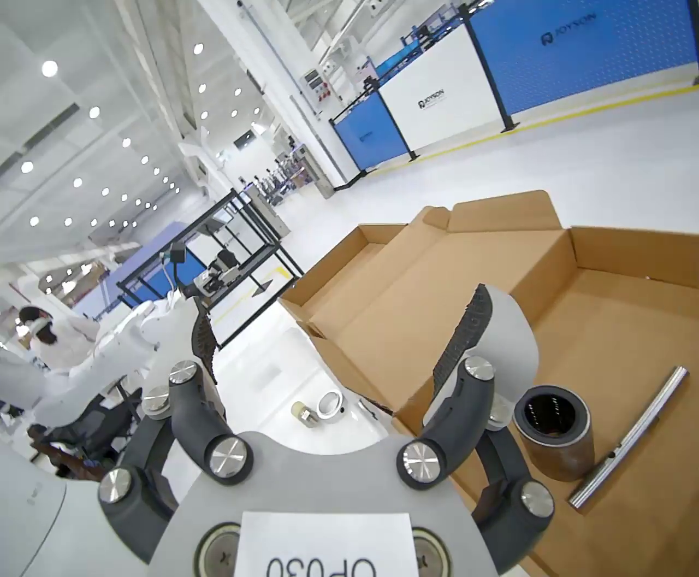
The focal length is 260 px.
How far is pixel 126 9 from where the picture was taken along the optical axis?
8.597 feet

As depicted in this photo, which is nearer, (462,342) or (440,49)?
(462,342)

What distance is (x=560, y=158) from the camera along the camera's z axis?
168.6 cm

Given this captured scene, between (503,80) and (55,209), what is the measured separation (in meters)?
6.826

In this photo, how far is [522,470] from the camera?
0.070 meters

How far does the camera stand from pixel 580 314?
289 mm

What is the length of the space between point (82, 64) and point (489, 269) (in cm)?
495.5

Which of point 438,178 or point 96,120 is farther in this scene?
point 96,120

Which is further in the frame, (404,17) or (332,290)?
(404,17)

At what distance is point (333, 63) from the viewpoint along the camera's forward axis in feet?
15.198

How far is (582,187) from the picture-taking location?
4.517 ft

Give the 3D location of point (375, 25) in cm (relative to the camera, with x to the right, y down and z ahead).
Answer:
(75.1, -431.8, 415.2)

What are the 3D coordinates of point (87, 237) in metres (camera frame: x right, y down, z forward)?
(-5.016, -0.941, 5.330)

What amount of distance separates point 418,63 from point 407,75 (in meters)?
0.204

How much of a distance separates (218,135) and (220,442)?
6888 mm

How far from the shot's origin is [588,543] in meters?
0.164

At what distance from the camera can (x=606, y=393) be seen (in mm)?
224

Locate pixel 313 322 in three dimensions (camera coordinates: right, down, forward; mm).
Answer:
(-38, 77, 509)

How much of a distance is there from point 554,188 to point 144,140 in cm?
641.2

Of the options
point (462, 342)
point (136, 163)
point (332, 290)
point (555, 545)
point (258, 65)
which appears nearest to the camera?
point (462, 342)

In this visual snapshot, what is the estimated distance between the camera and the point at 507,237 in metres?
0.371

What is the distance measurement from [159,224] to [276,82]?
4.137m

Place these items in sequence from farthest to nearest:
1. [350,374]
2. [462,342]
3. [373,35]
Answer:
[373,35], [350,374], [462,342]
